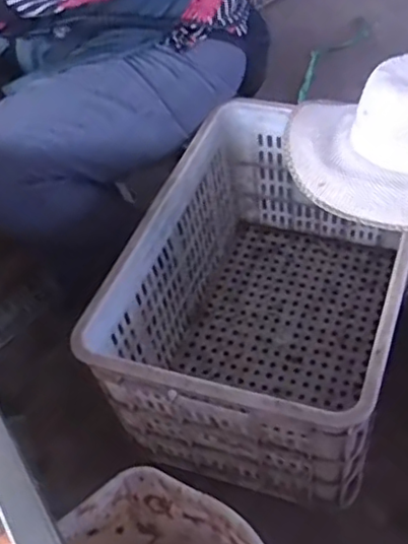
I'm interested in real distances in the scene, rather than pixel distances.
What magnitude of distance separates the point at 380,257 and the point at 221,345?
1.121 ft

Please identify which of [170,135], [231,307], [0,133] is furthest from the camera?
[231,307]

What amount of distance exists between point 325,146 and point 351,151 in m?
0.045

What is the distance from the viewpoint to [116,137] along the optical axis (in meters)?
0.890

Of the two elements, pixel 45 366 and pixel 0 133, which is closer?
pixel 0 133

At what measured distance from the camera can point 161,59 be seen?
91.7 centimetres

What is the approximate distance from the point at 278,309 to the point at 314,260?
13.1 cm

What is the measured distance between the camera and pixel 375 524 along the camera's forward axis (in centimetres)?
82.5

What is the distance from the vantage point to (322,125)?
94.6cm

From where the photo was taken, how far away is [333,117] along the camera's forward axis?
959 mm

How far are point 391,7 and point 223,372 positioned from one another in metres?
1.203

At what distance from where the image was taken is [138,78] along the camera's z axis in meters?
0.904

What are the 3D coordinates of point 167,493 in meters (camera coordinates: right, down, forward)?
(-0.036, 0.231, 0.633)

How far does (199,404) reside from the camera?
73.3 centimetres

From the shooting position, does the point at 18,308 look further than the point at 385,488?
Yes

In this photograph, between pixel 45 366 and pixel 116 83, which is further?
pixel 45 366

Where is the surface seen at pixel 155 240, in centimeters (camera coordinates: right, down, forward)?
(-6.6, -4.4, 88.3)

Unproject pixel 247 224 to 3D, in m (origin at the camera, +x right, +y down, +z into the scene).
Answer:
(0.087, -0.090, 1.201)

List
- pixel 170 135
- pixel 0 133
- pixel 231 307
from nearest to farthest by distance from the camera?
pixel 0 133, pixel 170 135, pixel 231 307

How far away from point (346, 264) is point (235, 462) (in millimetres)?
444

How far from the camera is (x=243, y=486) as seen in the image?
0.869 metres

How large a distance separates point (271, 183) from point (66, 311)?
44.8 centimetres

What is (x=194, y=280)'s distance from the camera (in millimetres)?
1054
